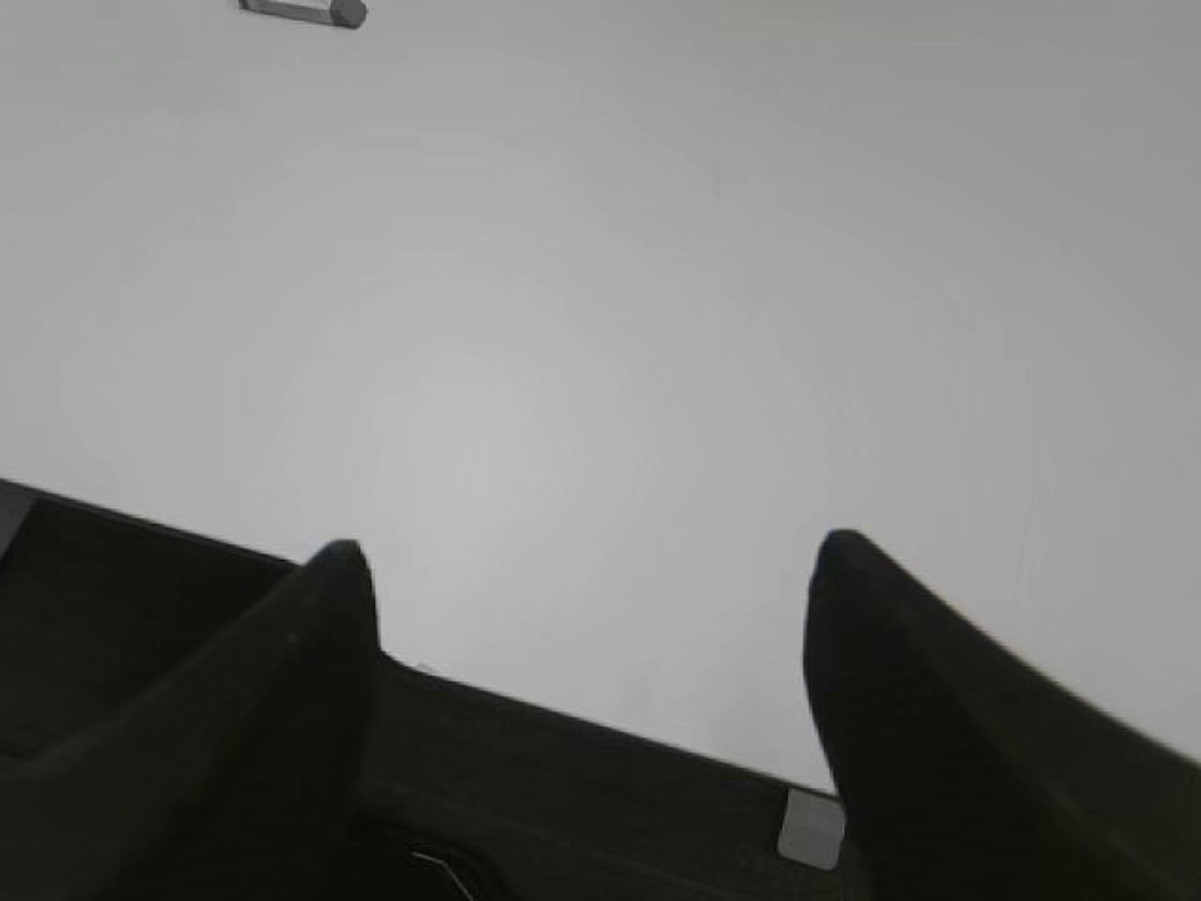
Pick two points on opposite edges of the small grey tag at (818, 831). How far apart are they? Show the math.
True span ≈ 5.6 cm
Opposite edges: (782, 824), (841, 837)
Apparent span = √((841 - 782)² + (837 - 824)²) = 60 px
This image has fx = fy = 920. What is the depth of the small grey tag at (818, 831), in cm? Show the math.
Distance from the camera = focal length × true span / apparent span = 920 × 5.6 / 60 = 85.9 cm
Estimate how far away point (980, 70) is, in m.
0.428
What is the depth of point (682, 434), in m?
0.350
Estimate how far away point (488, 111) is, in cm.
42.5
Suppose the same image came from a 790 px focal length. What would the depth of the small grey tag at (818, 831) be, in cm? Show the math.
Distance from the camera = focal length × true span / apparent span = 790 × 5.6 / 60 = 73.7 cm
